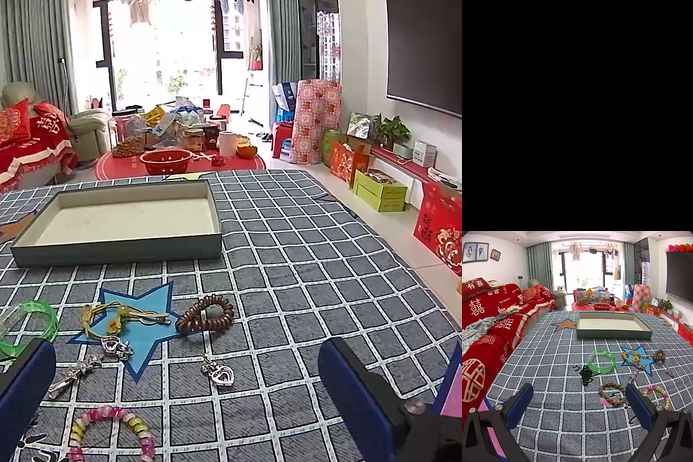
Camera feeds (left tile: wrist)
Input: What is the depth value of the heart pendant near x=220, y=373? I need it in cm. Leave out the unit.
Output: 24
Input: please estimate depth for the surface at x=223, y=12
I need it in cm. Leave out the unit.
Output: 390
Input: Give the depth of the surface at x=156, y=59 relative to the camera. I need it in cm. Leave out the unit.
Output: 416
